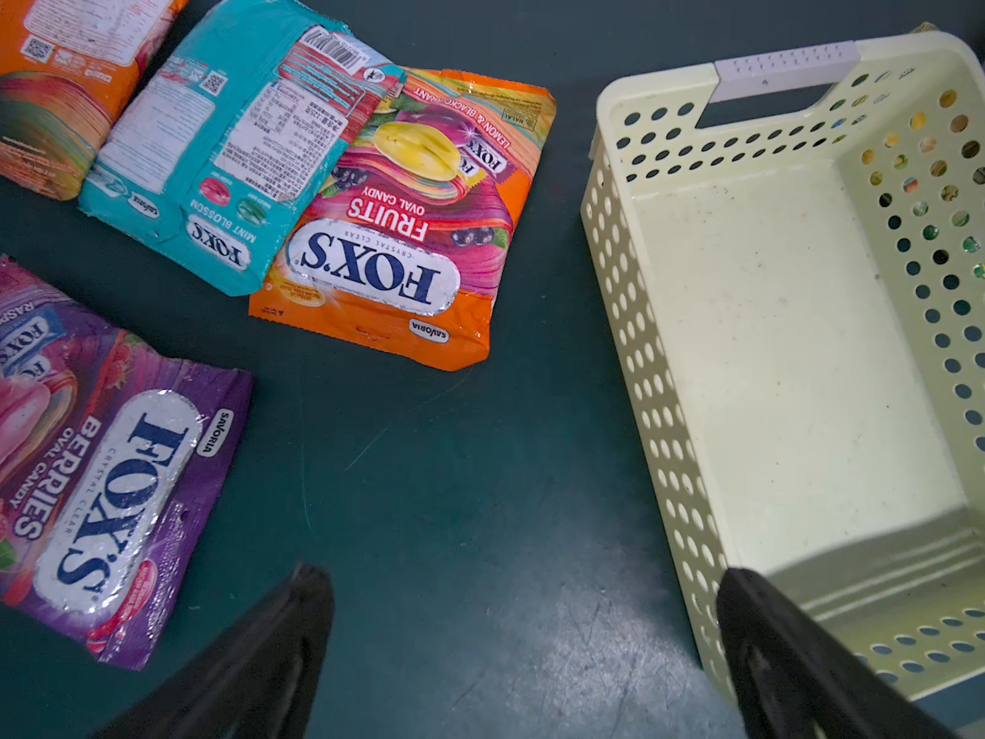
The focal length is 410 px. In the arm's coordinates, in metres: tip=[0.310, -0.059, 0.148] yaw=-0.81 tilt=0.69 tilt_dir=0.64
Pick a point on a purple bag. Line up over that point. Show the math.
Purple bag: pixel (90, 432)
Where the gripper would land: (502, 512)
Gap right in the picture ≈ -0.193 m
Gap up in the picture ≈ 0.040 m
Picture right, in the arm's axes = (cos(yaw), sin(yaw)) = (cos(-0.81), sin(-0.81)) = (0.689, -0.724)
Picture up, in the arm's axes = (-sin(yaw), cos(yaw)) = (0.724, 0.689)
Move = gap right · picture right + gap up · picture up = -0.193 · (0.689, -0.724) + 0.040 · (0.724, 0.689) = (-0.104, 0.167) m
Target = tip + move = (0.310, -0.059) + (-0.104, 0.167) = (0.206, 0.108) m
Distance to move = √((-0.104)² + 0.167²) = 0.197 m
Already lined up (within 0.02 m)? 0.197 ≥ 0.02, so no
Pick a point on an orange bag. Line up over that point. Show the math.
Orange bag: pixel (386, 270)
Where the gripper would land: (502, 512)
Gap right in the picture ≈ -0.065 m
Gap up in the picture ≈ 0.123 m
Picture right, in the arm's axes = (cos(yaw), sin(yaw)) = (cos(-0.81), sin(-0.81)) = (0.689, -0.724)
Picture up, in the arm's axes = (-sin(yaw), cos(yaw)) = (0.724, 0.689)
Move = gap right · picture right + gap up · picture up = -0.065 · (0.689, -0.724) + 0.123 · (0.724, 0.689) = (0.044, 0.132) m
Target = tip + move = (0.310, -0.059) + (0.044, 0.132) = (0.354, 0.073) m
Distance to move = √(0.044² + 0.132²) = 0.139 m
Already lined up (within 0.02 m)? 0.139 ≥ 0.02, so no
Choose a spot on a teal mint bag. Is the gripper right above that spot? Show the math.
Teal mint bag: pixel (218, 157)
Where the gripper would land: (502, 512)
Gap right in the picture ≈ -0.159 m
Gap up in the picture ≈ 0.180 m
Picture right, in the arm's axes = (cos(yaw), sin(yaw)) = (cos(-0.81), sin(-0.81)) = (0.689, -0.724)
Picture up, in the arm's axes = (-sin(yaw), cos(yaw)) = (0.724, 0.689)
Move = gap right · picture right + gap up · picture up = -0.159 · (0.689, -0.724) + 0.180 · (0.724, 0.689) = (0.021, 0.239) m
Target = tip + move = (0.310, -0.059) + (0.021, 0.239) = (0.331, 0.180) m
Distance to move = √(0.021² + 0.239²) = 0.240 m
Lined up (within 0.02 m)? 0.240 ≥ 0.02, so no
